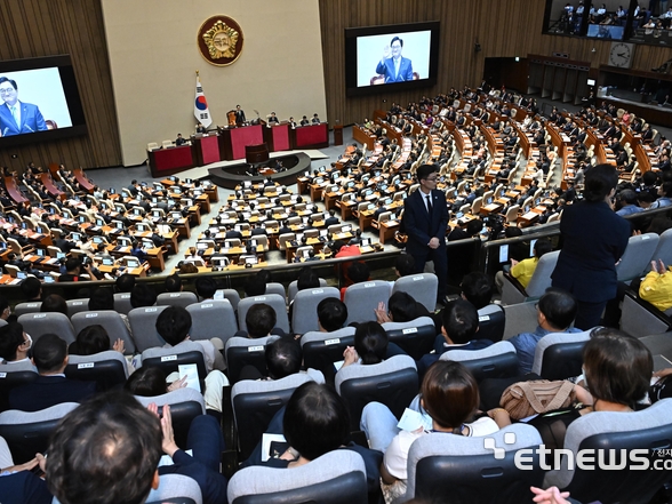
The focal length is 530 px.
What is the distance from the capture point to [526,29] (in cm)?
2222

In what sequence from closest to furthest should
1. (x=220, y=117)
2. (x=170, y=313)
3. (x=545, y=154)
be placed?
(x=170, y=313) → (x=545, y=154) → (x=220, y=117)

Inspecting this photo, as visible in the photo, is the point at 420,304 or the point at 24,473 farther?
the point at 420,304

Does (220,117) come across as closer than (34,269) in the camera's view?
No

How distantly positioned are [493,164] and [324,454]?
43.6ft

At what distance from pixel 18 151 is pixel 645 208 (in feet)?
56.3

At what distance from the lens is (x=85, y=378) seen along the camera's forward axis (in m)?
3.19

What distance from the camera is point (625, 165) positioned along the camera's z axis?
12.7m

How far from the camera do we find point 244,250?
10.5m

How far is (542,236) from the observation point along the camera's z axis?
17.6 ft

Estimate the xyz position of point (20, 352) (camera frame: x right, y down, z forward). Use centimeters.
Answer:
(-217, 69, 361)

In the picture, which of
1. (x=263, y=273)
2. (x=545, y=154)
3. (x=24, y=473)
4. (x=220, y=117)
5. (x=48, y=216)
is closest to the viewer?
(x=24, y=473)

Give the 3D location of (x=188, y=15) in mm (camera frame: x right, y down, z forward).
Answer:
(-4815, -7692, 17150)

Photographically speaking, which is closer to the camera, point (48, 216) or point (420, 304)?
point (420, 304)

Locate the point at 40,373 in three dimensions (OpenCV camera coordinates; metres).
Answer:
(-1.74, 0.71, 3.10)

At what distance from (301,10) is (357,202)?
30.4 ft

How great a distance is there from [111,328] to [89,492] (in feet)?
11.8

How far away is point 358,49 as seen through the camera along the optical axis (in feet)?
65.0

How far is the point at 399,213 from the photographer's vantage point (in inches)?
465

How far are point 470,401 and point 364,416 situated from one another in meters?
0.68

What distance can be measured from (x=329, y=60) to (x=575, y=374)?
18.7m

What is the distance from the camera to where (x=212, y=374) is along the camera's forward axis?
3.25m

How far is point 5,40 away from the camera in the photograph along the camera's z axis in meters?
15.3
